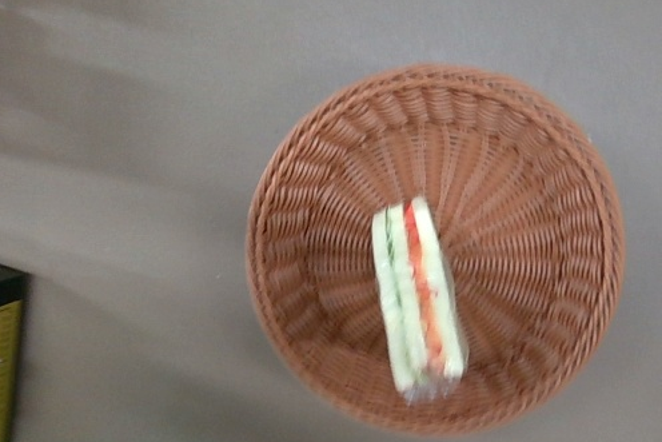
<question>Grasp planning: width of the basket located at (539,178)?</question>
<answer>Around 29.1 cm, I'd say.</answer>
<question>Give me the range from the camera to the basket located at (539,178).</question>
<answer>Maybe 42.4 cm.</answer>
